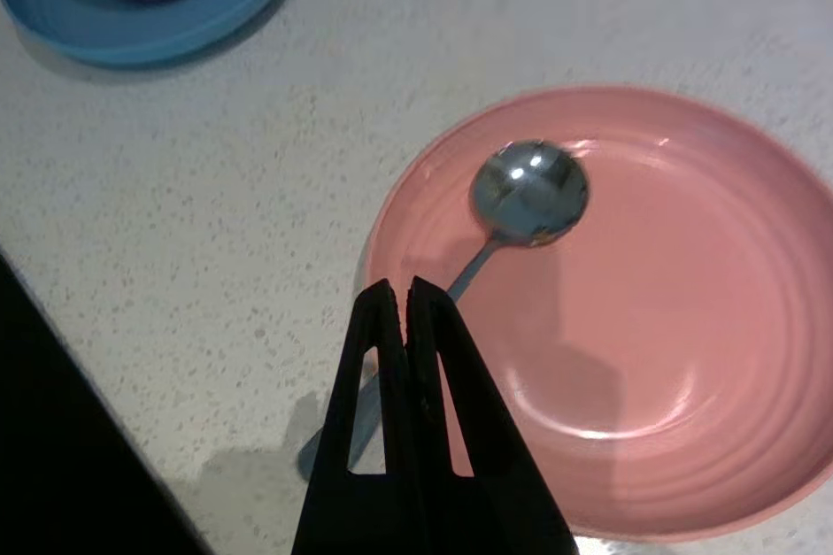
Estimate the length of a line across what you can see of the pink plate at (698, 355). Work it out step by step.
True size ≈ 19.0 cm
Endpoints: (487, 110), (813, 489)
Size in pixels = √((813 − 487)² + (489 − 110)²) = 500 px
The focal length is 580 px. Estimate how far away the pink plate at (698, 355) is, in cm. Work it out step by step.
Depth = focal length × true size / size in pixels = 580 × 19.0 / 500 = 22.0 cm
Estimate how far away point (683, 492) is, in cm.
20.9
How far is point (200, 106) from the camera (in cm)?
31.8
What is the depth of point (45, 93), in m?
0.338
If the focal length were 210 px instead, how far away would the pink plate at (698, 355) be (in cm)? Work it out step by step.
Depth = focal length × true size / size in pixels = 210 × 19.0 / 500 = 8.0 cm
